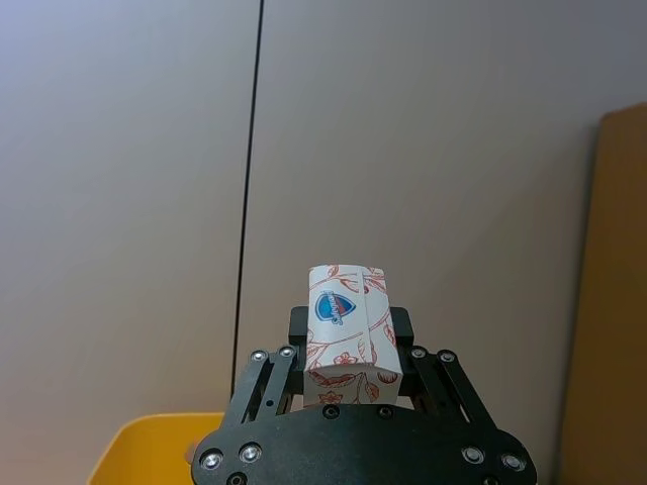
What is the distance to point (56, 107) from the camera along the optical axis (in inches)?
14.98

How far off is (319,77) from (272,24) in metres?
0.07

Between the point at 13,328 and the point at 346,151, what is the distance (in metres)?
0.39

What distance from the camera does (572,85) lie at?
0.50 metres

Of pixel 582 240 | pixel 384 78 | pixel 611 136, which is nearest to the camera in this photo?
pixel 384 78

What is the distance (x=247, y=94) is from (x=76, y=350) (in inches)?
12.60

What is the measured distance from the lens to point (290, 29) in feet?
1.39

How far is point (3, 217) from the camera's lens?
14.93 inches

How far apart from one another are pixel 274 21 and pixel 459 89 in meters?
0.23

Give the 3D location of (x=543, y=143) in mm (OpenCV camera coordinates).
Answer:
(277, -126, 501)

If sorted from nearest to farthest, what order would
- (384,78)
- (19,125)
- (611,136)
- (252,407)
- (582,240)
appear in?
(252,407) → (19,125) → (384,78) → (611,136) → (582,240)

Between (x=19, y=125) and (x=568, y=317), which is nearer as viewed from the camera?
(x=19, y=125)

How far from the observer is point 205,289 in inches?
16.93

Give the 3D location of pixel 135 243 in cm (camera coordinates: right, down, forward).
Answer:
(-19.6, 0.0, 40.9)

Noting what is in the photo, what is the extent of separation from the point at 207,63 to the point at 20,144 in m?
0.20

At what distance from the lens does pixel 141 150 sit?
402 millimetres

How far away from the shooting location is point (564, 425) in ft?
1.75

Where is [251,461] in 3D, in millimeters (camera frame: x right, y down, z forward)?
(-20, 58, 105)

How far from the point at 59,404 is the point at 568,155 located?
26.08 inches

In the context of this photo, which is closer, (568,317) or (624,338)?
(624,338)

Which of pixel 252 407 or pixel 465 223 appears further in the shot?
pixel 465 223

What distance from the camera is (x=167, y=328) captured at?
425 millimetres

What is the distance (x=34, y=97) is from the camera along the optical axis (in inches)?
14.79
